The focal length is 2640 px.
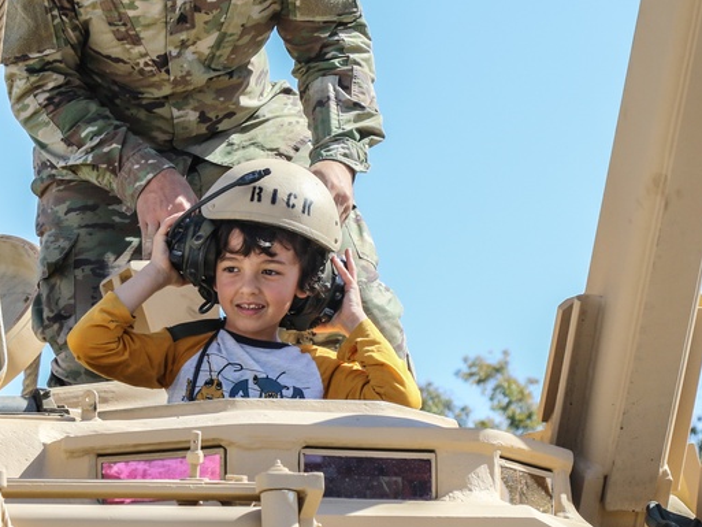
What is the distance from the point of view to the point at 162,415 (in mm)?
7248

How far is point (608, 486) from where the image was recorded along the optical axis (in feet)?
26.5

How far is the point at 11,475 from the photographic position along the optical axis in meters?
7.24

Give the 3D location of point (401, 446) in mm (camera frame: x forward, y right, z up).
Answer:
(6898, 132, -478)

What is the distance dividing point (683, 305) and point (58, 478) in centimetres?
241

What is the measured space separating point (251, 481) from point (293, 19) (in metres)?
4.12

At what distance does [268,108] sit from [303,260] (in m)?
2.52

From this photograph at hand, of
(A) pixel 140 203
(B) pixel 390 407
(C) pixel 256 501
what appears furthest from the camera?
(A) pixel 140 203

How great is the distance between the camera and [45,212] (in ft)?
33.5

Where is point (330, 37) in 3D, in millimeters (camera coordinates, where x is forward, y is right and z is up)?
(10085, -78, 864)

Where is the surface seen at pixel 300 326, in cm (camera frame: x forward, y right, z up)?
(807, -15, -19)

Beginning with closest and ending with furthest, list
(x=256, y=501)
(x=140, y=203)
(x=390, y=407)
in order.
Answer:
(x=256, y=501) → (x=390, y=407) → (x=140, y=203)

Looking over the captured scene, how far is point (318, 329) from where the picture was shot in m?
8.18

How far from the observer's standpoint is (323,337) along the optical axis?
9201 millimetres

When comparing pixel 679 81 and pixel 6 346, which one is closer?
pixel 679 81

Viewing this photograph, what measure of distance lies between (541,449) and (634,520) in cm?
82

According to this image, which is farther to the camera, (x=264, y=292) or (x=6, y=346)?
(x=6, y=346)

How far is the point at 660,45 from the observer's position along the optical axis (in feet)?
26.6

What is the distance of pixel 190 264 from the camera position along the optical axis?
7939 millimetres

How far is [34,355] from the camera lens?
11.3 metres

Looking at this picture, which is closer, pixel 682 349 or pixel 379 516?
pixel 379 516

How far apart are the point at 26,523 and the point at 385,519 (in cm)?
127

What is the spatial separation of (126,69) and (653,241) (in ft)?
9.14
